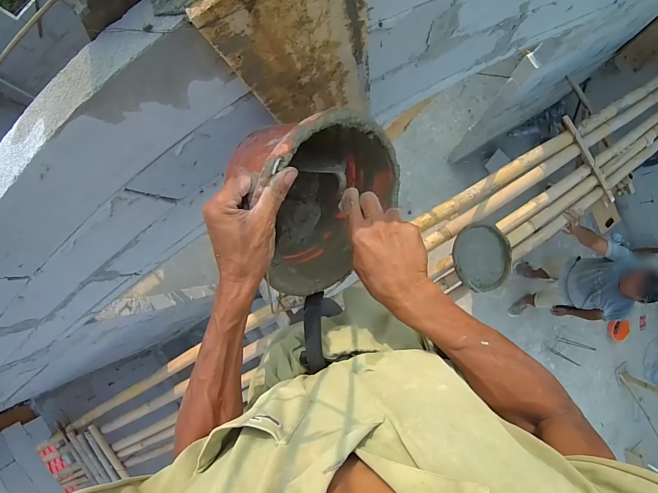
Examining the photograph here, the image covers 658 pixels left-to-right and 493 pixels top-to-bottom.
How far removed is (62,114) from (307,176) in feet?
1.248

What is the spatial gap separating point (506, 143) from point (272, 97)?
291.8 cm

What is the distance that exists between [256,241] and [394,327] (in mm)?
247

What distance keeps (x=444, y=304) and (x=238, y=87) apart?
37.1 cm

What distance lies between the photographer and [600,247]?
145.4cm

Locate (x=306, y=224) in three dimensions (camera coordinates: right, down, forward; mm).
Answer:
(-35, -35, 570)

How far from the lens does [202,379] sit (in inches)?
14.44

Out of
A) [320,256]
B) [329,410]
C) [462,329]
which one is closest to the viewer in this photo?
[329,410]

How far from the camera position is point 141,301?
145.8 cm

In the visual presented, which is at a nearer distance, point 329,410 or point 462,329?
point 329,410

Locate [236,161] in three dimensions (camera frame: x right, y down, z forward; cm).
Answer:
(-11.7, -10.7, 44.5)

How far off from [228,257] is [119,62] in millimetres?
228

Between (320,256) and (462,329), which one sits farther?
(320,256)

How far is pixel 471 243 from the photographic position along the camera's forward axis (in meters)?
1.239

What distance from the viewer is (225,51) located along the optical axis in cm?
32.6

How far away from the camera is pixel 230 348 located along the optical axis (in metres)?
0.373

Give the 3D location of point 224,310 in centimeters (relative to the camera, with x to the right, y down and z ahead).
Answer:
(-10.8, 6.6, 36.5)

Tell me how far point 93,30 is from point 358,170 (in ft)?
1.354

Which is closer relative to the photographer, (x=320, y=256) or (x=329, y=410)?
(x=329, y=410)

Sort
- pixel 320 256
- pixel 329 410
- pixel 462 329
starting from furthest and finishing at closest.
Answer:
pixel 320 256, pixel 462 329, pixel 329 410

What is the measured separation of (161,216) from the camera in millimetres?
686

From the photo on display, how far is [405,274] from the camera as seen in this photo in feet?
1.302

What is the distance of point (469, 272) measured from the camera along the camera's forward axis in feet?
4.082
